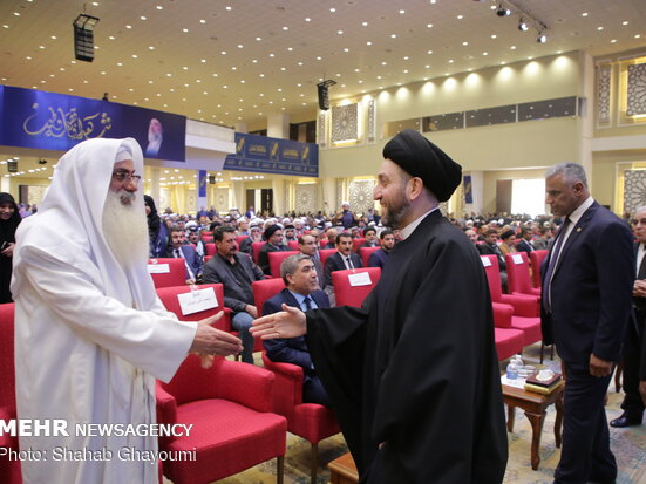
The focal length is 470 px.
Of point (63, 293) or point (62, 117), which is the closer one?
point (63, 293)

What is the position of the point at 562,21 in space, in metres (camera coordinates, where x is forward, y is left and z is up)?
(14.51, -7.49, 6.90)

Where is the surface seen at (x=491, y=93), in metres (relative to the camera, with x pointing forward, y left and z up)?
(19.20, -6.97, 6.14)

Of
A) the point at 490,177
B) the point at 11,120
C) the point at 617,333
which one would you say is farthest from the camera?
the point at 490,177

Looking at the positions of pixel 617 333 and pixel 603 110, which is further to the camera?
pixel 603 110

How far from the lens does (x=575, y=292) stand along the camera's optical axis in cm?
224

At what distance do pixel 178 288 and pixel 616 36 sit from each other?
58.6 ft

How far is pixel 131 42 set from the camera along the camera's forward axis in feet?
55.7

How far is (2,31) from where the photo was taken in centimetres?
1573

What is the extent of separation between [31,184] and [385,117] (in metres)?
25.6

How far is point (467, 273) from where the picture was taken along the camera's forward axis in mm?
1197

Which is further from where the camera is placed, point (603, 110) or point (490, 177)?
point (490, 177)

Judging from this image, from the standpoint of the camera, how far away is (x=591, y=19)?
14.2m

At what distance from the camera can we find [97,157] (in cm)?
159

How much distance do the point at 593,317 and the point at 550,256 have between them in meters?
0.43

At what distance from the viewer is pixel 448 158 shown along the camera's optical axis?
4.57 ft

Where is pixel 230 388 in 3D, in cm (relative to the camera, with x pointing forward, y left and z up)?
(261, 51, -81)

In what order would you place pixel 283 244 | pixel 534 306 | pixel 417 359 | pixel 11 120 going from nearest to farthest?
pixel 417 359 → pixel 534 306 → pixel 283 244 → pixel 11 120

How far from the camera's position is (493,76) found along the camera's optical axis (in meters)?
19.1

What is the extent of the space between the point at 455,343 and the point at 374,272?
123 inches

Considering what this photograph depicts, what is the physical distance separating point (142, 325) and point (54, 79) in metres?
24.4

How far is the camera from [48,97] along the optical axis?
37.7 feet

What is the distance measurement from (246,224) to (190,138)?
759 cm
